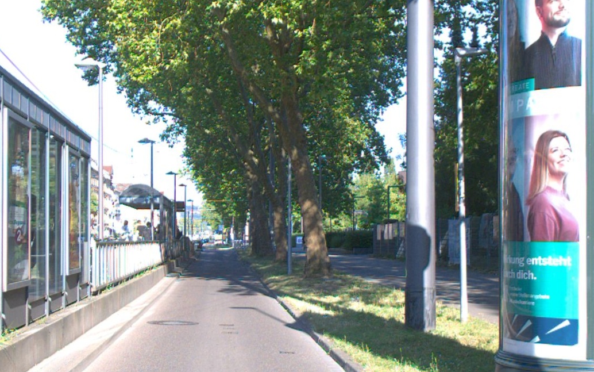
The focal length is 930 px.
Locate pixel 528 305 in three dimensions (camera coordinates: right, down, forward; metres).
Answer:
(2.09, 1.04, 8.56)

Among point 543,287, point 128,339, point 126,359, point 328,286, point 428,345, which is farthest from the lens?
point 328,286

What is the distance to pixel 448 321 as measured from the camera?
54.3ft

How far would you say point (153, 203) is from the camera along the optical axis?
130 feet

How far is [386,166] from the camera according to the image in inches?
2394

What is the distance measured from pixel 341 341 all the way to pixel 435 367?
3.50 metres

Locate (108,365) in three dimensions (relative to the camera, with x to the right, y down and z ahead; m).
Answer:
(-2.35, 2.13, 11.35)

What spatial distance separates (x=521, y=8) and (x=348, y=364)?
532 cm

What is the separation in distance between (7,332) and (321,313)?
10.6 meters

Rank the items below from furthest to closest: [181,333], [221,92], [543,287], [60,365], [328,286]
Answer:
[221,92]
[328,286]
[181,333]
[60,365]
[543,287]

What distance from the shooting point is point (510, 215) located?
8.88 m

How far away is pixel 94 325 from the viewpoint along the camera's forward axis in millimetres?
15027

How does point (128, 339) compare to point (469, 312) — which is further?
point (469, 312)

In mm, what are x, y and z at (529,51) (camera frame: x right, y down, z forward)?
(2094, -1153, 8648)

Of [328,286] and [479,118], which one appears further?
[328,286]

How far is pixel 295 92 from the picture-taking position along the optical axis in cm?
3255

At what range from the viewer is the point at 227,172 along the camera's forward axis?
78.0 m

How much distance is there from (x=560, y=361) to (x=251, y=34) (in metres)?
27.2

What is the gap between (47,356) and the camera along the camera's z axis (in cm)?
1086

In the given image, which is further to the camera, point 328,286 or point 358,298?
point 328,286

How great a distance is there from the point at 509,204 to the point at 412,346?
189 inches

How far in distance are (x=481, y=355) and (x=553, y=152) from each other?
4161mm

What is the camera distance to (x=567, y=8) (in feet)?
27.6
